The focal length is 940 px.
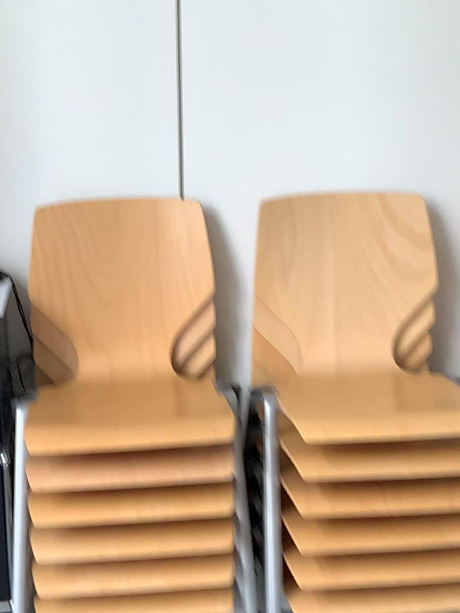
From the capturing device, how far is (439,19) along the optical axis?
219 centimetres

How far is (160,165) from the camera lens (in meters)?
2.23

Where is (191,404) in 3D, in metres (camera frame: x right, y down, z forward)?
(-0.08, 0.21, 2.07)

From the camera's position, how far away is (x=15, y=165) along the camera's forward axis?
86.6 inches

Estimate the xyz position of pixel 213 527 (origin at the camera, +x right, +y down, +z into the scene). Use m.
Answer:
(-0.03, 0.44, 1.91)

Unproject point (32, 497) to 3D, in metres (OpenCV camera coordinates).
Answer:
(-0.39, 0.37, 1.85)

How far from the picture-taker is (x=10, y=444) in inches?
80.7

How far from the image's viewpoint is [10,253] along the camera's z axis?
7.38ft

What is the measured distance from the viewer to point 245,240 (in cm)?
227

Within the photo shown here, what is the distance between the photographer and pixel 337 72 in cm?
220

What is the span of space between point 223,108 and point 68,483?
0.94 m

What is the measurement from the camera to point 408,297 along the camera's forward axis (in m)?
2.25

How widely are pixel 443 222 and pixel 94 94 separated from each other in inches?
35.4

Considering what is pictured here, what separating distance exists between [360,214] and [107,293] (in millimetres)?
624

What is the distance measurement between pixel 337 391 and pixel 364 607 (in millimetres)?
456

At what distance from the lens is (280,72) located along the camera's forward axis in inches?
86.3
